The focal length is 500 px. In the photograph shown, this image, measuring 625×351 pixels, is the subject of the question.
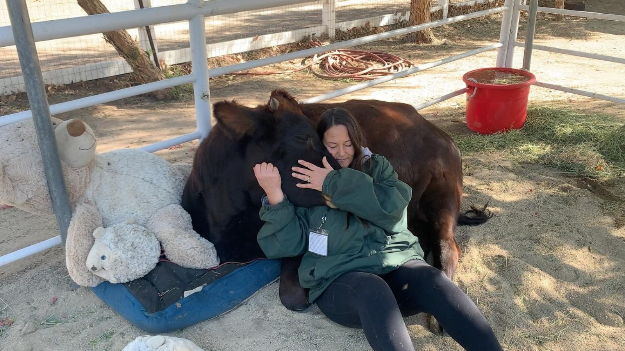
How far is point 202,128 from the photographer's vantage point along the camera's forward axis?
3.32m

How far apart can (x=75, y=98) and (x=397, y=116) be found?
4.96m

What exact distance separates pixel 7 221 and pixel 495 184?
362 cm

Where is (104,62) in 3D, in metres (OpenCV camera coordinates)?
(-3.06, -1.67, 7.39)

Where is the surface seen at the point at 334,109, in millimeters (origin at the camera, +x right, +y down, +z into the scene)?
(112, -343, 2580)

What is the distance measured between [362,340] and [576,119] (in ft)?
13.4

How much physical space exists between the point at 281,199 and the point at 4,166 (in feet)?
4.29

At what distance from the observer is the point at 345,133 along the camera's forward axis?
245cm

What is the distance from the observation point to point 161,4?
9.49m

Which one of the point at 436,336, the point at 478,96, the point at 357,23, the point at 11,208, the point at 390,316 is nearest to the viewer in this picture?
the point at 390,316

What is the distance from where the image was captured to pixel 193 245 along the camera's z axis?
2.62 metres

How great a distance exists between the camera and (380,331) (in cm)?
204

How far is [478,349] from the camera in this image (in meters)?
2.02

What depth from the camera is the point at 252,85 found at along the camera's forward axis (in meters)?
7.48

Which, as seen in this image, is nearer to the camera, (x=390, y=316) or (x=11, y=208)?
(x=390, y=316)

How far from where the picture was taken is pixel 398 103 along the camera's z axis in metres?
3.67

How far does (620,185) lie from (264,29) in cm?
744

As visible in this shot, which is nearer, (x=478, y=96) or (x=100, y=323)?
(x=100, y=323)

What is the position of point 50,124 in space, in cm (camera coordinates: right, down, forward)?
(-119, -23, 228)

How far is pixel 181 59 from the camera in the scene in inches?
320

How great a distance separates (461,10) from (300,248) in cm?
1163

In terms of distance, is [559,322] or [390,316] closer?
[390,316]

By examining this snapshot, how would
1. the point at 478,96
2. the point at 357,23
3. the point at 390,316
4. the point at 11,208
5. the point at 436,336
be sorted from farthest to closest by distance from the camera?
the point at 357,23 → the point at 478,96 → the point at 11,208 → the point at 436,336 → the point at 390,316
